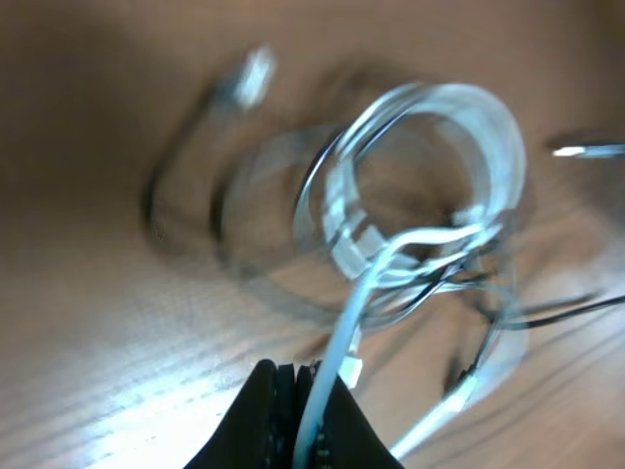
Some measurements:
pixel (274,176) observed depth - 21.3 cm
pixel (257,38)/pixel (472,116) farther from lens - Pixel (472,116)
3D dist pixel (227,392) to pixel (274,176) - 10.8 cm
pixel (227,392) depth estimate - 19.9 cm
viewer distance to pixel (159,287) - 18.8 cm
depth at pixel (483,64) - 27.6 cm
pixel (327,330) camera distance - 22.2 cm
